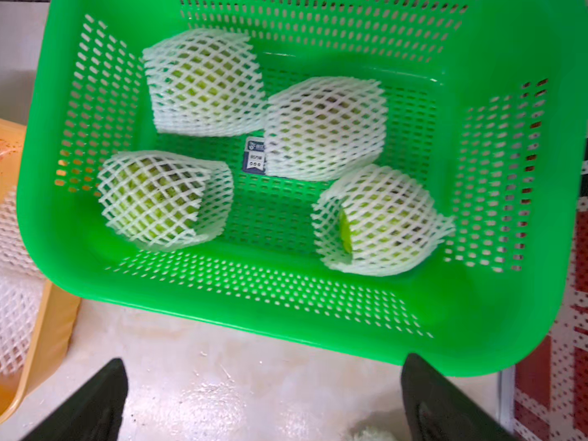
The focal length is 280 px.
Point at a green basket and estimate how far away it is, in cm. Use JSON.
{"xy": [476, 46], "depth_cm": 23.1}
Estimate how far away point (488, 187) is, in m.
0.22
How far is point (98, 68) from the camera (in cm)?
23.3
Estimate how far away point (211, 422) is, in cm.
28.6
